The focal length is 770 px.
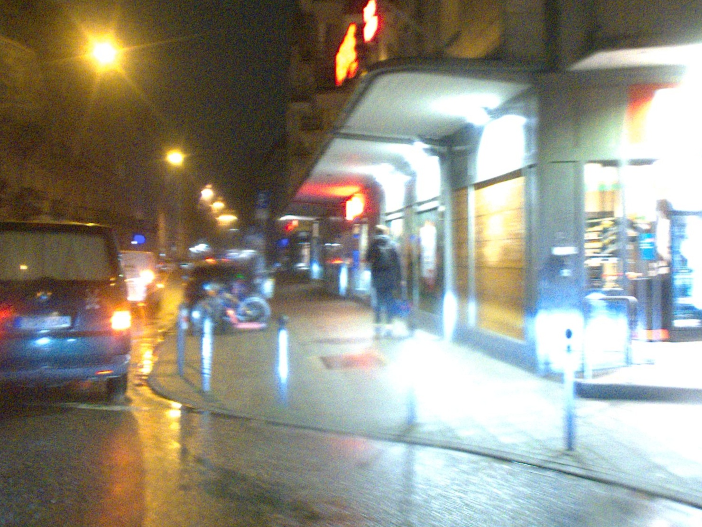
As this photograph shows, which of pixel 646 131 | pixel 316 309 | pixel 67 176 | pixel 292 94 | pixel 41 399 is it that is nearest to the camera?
pixel 41 399

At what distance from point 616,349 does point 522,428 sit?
2512 mm

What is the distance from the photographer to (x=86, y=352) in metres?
8.01

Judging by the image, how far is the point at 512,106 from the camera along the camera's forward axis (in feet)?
32.3

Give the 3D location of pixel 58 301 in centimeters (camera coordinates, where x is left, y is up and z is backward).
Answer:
(297, -36, -794)

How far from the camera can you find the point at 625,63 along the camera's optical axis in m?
8.59

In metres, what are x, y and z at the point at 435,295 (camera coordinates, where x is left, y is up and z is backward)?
(-1.60, -0.57, -14.49)

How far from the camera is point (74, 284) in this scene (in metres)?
8.06

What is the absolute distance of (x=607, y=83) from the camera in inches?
345

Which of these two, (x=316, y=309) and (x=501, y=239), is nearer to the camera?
(x=501, y=239)

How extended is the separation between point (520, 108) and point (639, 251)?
7.53ft

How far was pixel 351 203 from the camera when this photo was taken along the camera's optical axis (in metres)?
26.1

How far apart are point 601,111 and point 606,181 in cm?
78

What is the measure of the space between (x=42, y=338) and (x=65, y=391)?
1.88ft

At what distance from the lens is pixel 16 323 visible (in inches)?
305

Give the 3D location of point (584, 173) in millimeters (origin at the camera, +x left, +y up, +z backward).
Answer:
(-2750, 1015, -8907)

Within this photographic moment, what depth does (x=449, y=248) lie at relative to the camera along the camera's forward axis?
1302cm

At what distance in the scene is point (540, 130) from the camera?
9.03 meters

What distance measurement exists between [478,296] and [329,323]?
22.4 ft

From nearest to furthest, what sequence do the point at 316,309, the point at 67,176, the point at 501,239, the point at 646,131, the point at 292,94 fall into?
the point at 646,131 < the point at 501,239 < the point at 316,309 < the point at 292,94 < the point at 67,176

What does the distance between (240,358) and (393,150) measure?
17.5 feet

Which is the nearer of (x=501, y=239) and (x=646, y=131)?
(x=646, y=131)

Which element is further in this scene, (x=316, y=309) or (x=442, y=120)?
(x=316, y=309)
